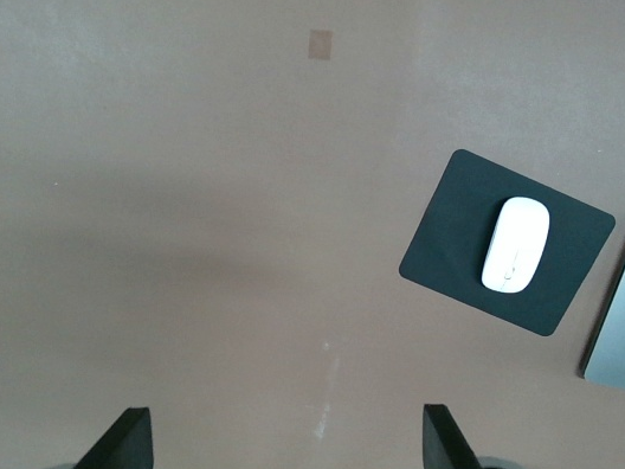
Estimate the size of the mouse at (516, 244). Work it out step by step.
Physical size ≈ 10.9 cm
Endpoints: (502, 292), (531, 199)
Size in pixels = sqrt((531 - 502)^2 + (292 - 199)^2) = 97 px
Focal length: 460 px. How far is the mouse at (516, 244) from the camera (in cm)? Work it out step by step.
Depth = focal length * physical size / size in pixels = 460 * 10.9 / 97 = 51.7 cm
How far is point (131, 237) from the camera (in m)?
0.550
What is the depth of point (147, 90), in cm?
51.3
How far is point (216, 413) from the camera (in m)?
0.599
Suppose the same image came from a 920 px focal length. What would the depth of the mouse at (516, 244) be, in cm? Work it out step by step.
Depth = focal length * physical size / size in pixels = 920 * 10.9 / 97 = 103.4 cm
